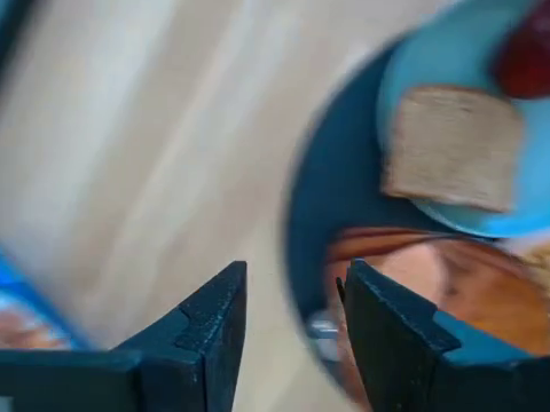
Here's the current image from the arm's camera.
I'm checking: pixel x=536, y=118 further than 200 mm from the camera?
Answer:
Yes
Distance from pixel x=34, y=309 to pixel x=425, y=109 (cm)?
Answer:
Approx. 35.2 cm
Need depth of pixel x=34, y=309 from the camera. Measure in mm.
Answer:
Approx. 300 mm
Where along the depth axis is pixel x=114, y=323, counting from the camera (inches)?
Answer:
Approx. 12.5 in
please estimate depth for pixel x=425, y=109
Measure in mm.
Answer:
Approx. 279 mm
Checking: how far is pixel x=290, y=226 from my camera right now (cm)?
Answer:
Approx. 30.9 cm
